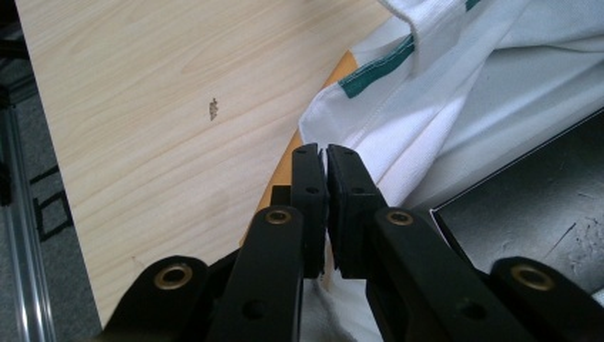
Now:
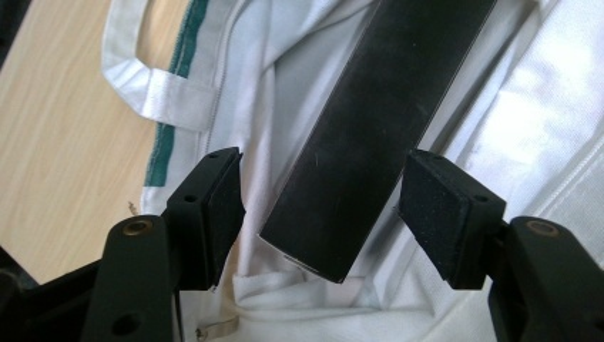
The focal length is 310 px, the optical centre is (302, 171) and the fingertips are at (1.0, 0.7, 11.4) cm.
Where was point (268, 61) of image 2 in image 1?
[499, 46]
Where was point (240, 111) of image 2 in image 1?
[447, 77]
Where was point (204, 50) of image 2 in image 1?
out of view
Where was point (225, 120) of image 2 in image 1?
[429, 78]
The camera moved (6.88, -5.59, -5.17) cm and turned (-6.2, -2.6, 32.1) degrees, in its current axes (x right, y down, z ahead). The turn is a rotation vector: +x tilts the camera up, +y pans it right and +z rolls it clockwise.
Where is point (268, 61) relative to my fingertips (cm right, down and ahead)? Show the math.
In image 1: (499, 46)
Lens distortion: small
Corrected for the turn = (499, 46) rotated by (6.2, 2.6, -32.1) degrees = (417, -98)
Shift in y = -98 - 61 = -159 px
Pixels from centre = -98 - 171 = -269 px
Depth = (focal length * move down - pixels from centre * move ahead) / shift = (310 * (-5.59) - (-269) * (-5.17)) / (-159) = (-1732.9 - 1390.73) / (-159) = -3123.63 / (-159) = 19.6 cm
Right of the camera = (x - centre x) * depth / focal length = (268 - 302) * 19.6 / 310 = -2.1 cm
Down from the camera = (y - centre y) * depth / focal length = (61 - 171) * 19.6 / 310 = -7.0 cm
Offset = (right, down, depth) - fingertips = (-2.1, -7.0, 19.6) - (1.0, 0.7, 11.4) = (-3.1, -7.7, 8.2) cm
If I closed now, would that point be between the fingertips? no
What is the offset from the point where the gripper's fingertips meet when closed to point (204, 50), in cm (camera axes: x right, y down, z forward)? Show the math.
In image 1: out of view, so can't triangulate
Estimated depth ~ 15.3 cm
Right of the camera = (x - centre x) * depth / focal length = (204 - 302) * 15.3 / 310 = -4.8 cm
Down from the camera = (y - centre y) * depth / focal length = (50 - 171) * 15.3 / 310 = -6.0 cm
Offset = (right, down, depth) - fingertips = (-4.8, -6.0, 15.3) - (1.0, 0.7, 11.4) = (-5.8, -6.7, 3.9) cm
If I closed now, would that point be between the fingertips? no
